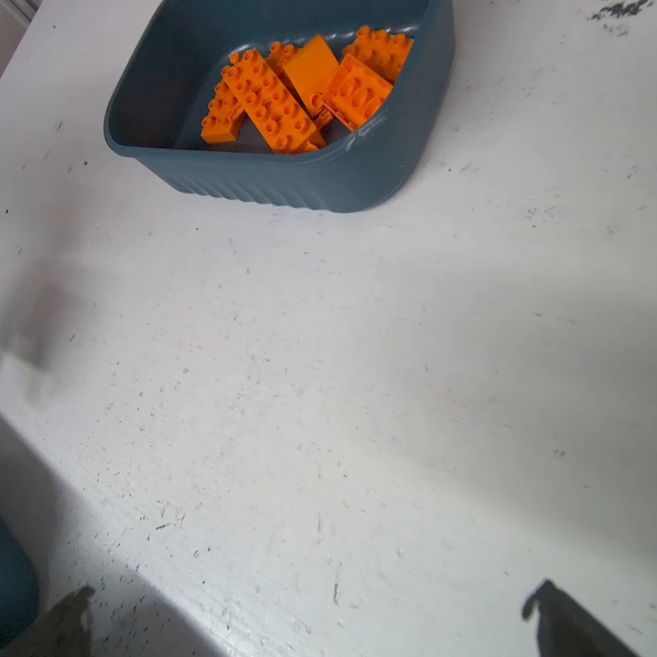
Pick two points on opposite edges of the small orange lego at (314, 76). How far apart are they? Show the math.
True size ≈ 3.2 cm
Opposite edges: (295, 89), (338, 62)
Size in the image = sqrt((338 - 295)^2 + (89 - 62)^2) = 51 px
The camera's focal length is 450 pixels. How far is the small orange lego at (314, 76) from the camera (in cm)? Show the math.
Depth = focal length * true size / size in the image = 450 * 3.2 / 51 = 28.2 cm
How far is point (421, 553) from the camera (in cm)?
21.0
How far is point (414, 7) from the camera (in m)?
0.29
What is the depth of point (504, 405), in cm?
21.4
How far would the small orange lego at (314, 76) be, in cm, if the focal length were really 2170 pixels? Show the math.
Depth = focal length * true size / size in the image = 2170 * 3.2 / 51 = 136.2 cm
